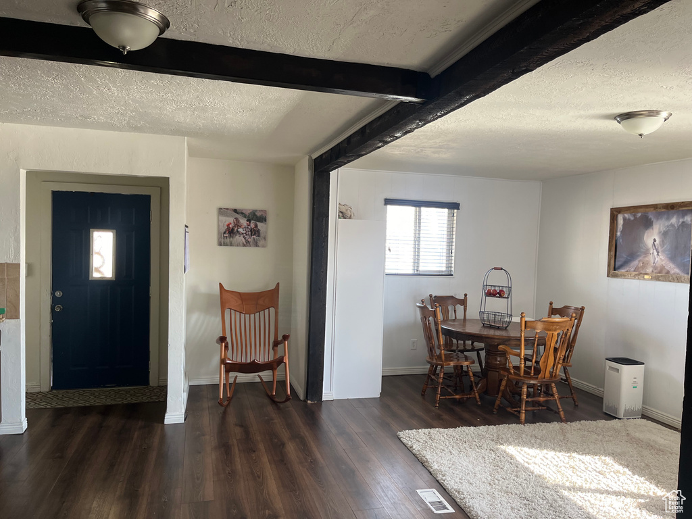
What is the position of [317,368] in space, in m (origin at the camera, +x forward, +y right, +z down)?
(4.67, -0.26, 1.02)

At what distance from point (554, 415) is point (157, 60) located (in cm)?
424

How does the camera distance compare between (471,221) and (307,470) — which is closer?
(307,470)

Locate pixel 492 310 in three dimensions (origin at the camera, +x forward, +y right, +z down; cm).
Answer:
(599, 175, 61)

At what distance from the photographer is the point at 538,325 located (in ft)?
13.6

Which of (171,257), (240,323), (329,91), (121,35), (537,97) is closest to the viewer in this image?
(121,35)

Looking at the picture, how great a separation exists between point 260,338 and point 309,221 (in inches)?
54.7

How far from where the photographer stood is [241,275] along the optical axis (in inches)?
207

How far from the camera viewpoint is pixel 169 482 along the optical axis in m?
3.05

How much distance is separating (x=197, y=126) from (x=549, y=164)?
327 cm

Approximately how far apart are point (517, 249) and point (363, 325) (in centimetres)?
236

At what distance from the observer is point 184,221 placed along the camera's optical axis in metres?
4.01

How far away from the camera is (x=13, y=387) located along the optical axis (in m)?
3.74

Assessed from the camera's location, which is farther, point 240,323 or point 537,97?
point 240,323

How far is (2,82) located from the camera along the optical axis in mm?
2596

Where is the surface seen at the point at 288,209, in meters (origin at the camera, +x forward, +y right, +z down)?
(5.36, -0.62, -0.53)

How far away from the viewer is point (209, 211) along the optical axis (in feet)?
16.8

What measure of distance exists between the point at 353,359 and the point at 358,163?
77.2 inches

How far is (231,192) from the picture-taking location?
5176mm

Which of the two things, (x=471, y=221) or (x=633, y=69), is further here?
(x=471, y=221)

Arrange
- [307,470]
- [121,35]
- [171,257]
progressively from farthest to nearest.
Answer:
[171,257] > [307,470] > [121,35]

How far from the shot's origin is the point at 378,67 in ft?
7.20

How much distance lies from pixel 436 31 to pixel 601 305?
423 cm
